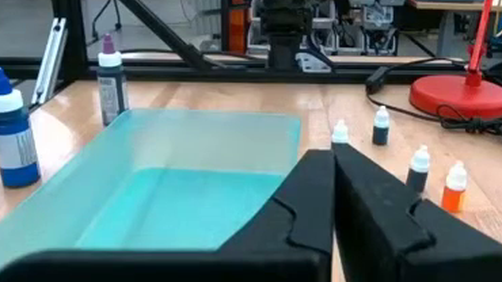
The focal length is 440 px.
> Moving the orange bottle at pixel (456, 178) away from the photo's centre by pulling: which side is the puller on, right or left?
right
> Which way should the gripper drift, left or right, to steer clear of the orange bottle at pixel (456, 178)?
left
